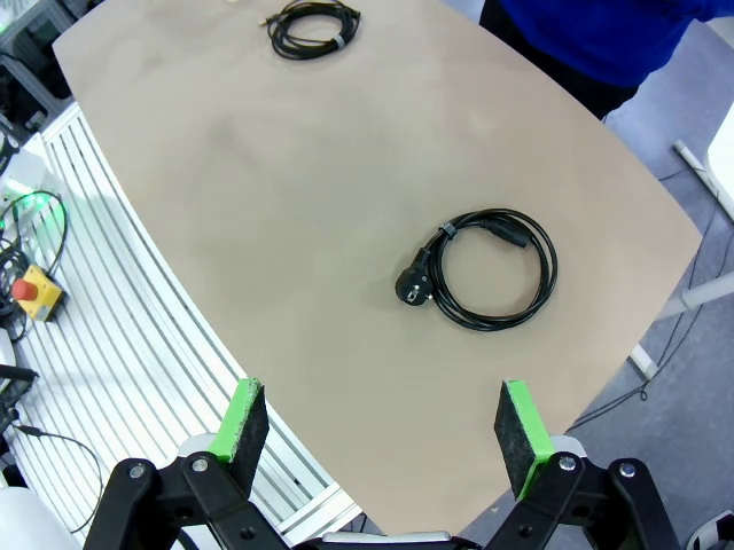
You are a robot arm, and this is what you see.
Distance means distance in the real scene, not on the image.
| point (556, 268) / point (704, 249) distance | 61.6 in |
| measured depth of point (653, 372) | 49.2 in |
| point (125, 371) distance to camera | 23.6 in |
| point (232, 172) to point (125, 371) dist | 14.9 in |
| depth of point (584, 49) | 21.9 in |
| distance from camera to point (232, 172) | 20.3 in |
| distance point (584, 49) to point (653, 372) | 47.6 in |
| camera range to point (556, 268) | 17.7 in |
